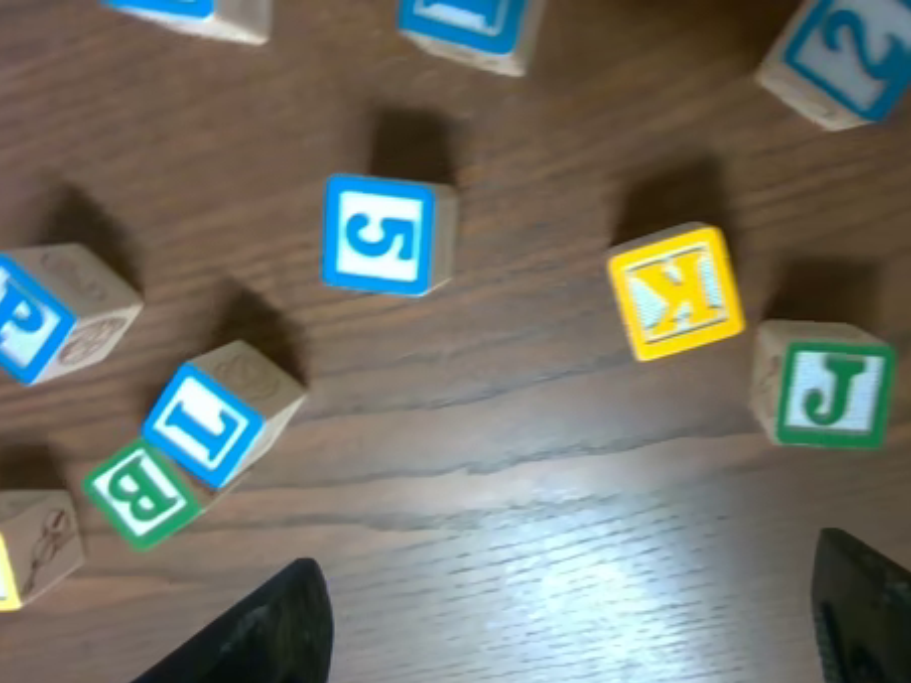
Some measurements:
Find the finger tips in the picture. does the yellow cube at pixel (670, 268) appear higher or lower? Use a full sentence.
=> The yellow cube at pixel (670, 268) is higher in the picture.
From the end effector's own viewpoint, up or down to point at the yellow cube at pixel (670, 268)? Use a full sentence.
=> For pointing at the yellow cube at pixel (670, 268), the required shift in the wrist image is up.
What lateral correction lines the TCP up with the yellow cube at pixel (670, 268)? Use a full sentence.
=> The left/right gap between the gripper fingers and the yellow cube at pixel (670, 268) measures 1.2 in to the right.
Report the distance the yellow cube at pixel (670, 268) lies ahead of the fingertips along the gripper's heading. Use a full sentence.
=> The axial distance from the jaws to the yellow cube at pixel (670, 268) is 3.8 in.
